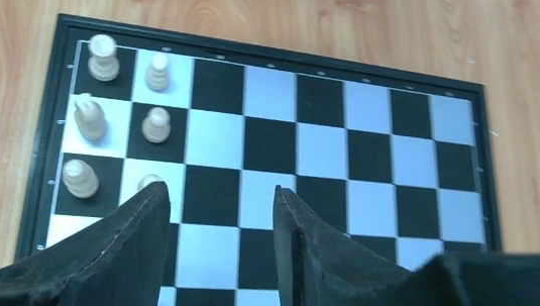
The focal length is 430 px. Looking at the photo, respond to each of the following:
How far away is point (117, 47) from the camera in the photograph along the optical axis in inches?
10.37

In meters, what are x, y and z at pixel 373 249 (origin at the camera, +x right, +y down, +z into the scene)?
(0.066, 0.062, 0.287)

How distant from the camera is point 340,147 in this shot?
0.297 m

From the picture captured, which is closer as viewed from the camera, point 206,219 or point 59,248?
point 59,248

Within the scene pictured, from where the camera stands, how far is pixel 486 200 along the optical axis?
0.326 m

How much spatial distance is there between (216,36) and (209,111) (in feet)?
0.225

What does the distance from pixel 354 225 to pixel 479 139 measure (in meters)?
0.128

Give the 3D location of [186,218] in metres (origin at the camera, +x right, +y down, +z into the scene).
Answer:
(-0.050, 0.038, 0.252)

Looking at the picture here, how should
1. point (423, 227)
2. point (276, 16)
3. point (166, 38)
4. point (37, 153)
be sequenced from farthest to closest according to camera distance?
point (276, 16)
point (423, 227)
point (166, 38)
point (37, 153)

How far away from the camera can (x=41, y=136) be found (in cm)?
23.7

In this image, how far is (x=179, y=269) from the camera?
0.245 m

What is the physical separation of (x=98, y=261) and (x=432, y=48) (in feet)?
1.157

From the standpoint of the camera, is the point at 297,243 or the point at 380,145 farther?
the point at 380,145

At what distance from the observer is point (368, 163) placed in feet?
0.988

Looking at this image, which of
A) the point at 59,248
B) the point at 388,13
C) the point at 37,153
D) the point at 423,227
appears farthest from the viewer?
the point at 388,13

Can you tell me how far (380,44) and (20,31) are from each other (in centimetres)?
26.5

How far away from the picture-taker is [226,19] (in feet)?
1.035

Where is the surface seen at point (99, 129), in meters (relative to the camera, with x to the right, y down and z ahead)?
(-0.096, -0.013, 0.237)

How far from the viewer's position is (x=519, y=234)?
0.355 m

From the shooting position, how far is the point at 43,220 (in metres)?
0.228

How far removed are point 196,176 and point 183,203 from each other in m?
0.018

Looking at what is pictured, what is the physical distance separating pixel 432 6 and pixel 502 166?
0.147 metres

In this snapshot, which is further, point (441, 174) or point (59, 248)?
point (441, 174)
